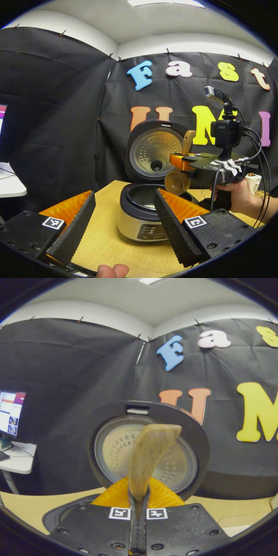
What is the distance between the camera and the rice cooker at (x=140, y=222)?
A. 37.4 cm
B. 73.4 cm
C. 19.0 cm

C

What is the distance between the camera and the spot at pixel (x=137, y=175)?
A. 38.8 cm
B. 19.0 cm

A

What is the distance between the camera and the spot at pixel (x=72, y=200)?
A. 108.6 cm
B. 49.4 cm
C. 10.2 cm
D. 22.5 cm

C

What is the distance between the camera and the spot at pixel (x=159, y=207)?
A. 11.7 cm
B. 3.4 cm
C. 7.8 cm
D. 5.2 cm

A

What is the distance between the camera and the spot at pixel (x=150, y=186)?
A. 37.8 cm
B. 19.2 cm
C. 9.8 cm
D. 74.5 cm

A

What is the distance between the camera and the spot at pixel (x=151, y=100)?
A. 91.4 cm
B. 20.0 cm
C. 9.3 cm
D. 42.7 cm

A

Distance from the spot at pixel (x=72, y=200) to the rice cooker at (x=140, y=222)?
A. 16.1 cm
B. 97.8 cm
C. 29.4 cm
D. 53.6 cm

A

